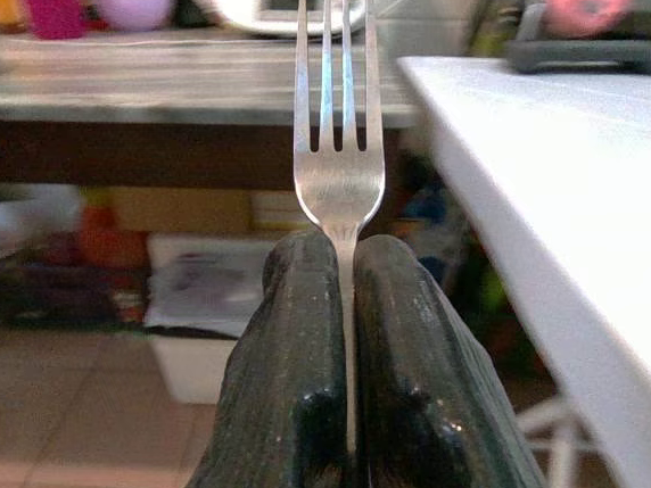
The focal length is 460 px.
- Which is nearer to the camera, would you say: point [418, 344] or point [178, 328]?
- point [418, 344]
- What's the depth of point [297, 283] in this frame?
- 73 mm
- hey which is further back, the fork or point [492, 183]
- point [492, 183]
